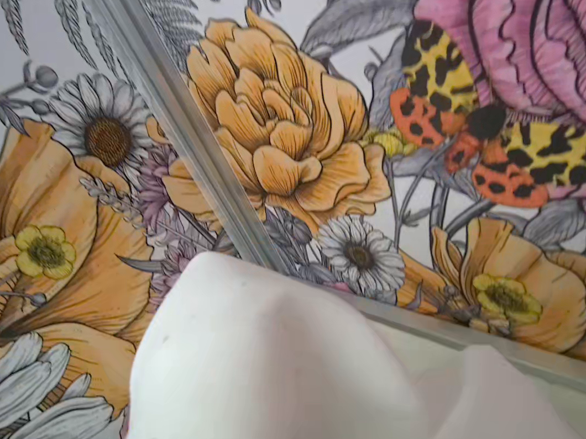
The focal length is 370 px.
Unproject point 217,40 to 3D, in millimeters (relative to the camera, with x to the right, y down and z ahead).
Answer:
(-80, -172, 403)

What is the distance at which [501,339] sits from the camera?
0.393m

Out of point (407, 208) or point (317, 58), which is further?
point (407, 208)

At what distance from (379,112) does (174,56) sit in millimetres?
273

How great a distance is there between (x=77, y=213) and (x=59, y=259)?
55mm

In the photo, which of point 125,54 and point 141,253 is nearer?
point 125,54

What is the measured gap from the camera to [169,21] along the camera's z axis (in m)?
0.430

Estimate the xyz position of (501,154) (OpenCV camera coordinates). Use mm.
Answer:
(152, -42, 287)

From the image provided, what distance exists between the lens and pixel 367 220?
42.8 centimetres

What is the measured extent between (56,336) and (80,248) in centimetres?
10.3

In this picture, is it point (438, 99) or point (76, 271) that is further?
point (76, 271)

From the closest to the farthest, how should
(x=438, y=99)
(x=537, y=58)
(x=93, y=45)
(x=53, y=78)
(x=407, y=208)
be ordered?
(x=537, y=58) < (x=438, y=99) < (x=407, y=208) < (x=53, y=78) < (x=93, y=45)

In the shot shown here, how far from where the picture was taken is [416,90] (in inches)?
11.84

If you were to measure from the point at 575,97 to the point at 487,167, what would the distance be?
71mm

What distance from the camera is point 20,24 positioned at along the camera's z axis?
38.8 cm

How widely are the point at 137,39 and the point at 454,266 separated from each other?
0.426 m

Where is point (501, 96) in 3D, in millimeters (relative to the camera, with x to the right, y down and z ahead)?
(139, -75, 265)

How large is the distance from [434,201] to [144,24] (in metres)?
0.372

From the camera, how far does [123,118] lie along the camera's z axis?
1.524 ft

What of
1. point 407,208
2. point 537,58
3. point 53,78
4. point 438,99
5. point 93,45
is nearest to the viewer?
point 537,58

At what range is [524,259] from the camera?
0.327m

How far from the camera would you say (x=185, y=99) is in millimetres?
486

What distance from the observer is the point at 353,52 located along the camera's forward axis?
31.4cm
